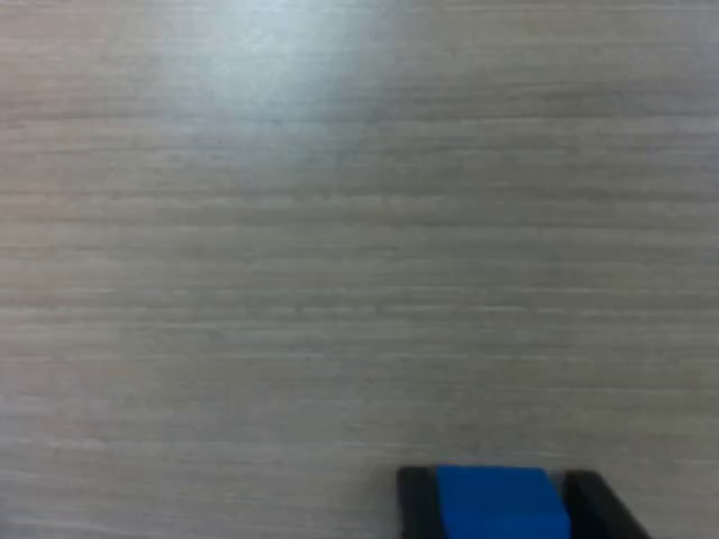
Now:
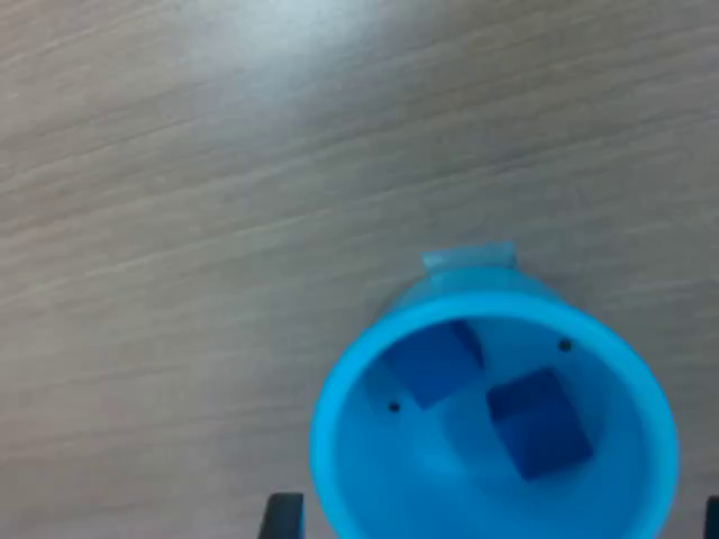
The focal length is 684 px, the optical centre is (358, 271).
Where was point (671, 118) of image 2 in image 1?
[119, 308]
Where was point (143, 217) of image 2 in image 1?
out of view
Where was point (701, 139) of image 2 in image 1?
[154, 346]
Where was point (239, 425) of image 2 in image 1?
out of view
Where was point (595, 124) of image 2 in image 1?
[26, 290]
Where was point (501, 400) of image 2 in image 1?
out of view
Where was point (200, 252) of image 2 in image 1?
out of view
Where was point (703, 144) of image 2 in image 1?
[156, 353]
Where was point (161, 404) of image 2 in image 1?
out of view
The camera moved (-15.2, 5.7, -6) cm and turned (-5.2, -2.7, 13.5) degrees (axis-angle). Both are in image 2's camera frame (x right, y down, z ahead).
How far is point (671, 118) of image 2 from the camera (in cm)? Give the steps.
Same point in image 1: (119, 308)
Lens distortion: small
Corrected for the turn = (119, 308) rotated by (5.2, 2.7, -13.5) degrees = (163, 296)
Disparity in x = 163 − 671 = -508 px
Pixels from centre = 163 − 358 = -195 px
Depth = (focal length × move right − pixels from centre × move ahead) ÷ disparity = (684 × (-15.2) − (-195) × (-6)) ÷ (-508) = (-10396.8 − 1170) ÷ (-508) = -11566.8 ÷ (-508) = 22.8 cm
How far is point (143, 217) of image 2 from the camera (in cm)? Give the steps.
Same point in image 1: out of view, so can't triangulate
Depth ≈ 26.5 cm
